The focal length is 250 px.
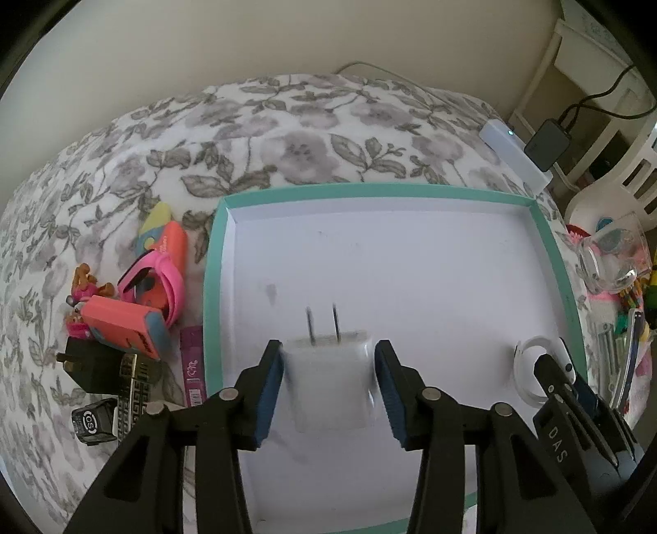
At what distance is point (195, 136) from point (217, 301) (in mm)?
219

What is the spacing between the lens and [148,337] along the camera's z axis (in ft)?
0.397

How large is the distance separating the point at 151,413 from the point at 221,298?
10.1cm

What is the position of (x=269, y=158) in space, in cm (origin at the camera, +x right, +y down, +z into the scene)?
(-5.5, -11.9, 21.7)

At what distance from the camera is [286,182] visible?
8.19 inches

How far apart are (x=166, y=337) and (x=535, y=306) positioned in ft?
0.994

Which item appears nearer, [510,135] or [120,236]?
[120,236]

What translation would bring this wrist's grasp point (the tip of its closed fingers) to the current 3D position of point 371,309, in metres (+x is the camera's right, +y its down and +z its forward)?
(0.030, -0.017, 0.038)

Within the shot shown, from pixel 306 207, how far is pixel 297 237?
0.024m

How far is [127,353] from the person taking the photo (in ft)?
0.395

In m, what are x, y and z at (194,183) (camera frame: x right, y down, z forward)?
(-0.128, -0.095, 0.206)

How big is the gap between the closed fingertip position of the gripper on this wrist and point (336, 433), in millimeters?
62

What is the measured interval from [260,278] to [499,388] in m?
0.202

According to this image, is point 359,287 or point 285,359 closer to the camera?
point 285,359

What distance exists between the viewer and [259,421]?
0.239 ft

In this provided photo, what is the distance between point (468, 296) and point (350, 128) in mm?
208

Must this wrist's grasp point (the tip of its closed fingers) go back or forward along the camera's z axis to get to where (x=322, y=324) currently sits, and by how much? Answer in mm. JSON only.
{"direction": "forward", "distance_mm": 33}

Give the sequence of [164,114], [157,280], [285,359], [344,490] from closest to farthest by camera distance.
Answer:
[285,359] < [344,490] < [157,280] < [164,114]

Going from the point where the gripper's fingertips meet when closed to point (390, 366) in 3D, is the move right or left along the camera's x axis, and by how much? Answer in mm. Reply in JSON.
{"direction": "right", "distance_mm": 26}

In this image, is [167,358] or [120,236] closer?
[167,358]

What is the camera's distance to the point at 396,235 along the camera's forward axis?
7.48 inches

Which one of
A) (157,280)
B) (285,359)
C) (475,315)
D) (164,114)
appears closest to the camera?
(285,359)

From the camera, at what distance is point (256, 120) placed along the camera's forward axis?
0.791 ft

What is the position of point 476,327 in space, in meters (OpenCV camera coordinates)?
(0.114, 0.035, 0.167)

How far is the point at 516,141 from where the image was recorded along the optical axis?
22.8 centimetres

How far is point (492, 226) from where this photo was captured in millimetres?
201

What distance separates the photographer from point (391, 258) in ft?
0.600
